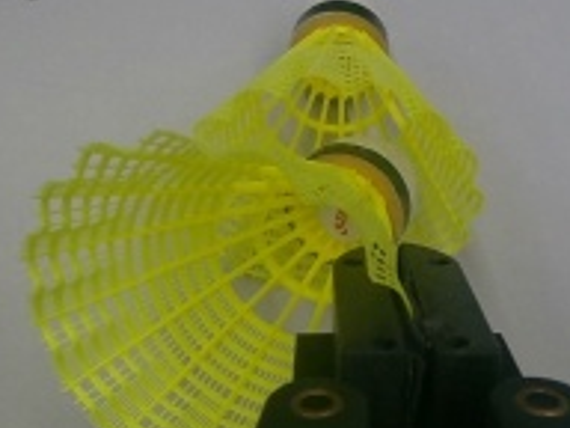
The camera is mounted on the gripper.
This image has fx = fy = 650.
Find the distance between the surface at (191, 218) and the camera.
Close to 13.0 cm.
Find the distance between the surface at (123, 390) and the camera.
Close to 11.5 cm.
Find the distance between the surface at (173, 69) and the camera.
Close to 19.3 cm.
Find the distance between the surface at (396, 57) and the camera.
Close to 20.0 cm.
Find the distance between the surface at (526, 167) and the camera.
Close to 18.5 cm.
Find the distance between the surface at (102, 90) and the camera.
Close to 18.8 cm.
